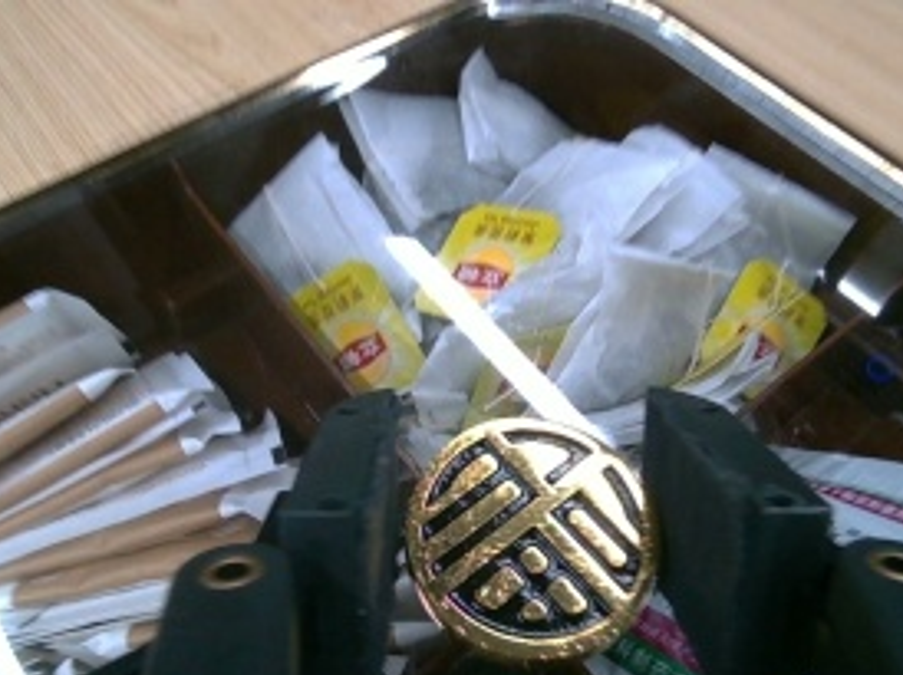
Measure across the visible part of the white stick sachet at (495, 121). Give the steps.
Physical size: about 2.9 cm
Endpoints: (461, 87), (533, 159)
Apparent size = sqrt((533 - 461)^2 + (159 - 87)^2) = 102 px
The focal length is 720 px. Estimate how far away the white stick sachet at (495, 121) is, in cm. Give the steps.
Depth = focal length * physical size / apparent size = 720 * 2.9 / 102 = 20.5 cm
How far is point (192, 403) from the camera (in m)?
0.155
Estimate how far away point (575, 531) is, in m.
0.082
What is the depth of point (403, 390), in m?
0.164
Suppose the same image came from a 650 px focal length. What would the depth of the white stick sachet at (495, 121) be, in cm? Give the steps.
Depth = focal length * physical size / apparent size = 650 * 2.9 / 102 = 18.5 cm
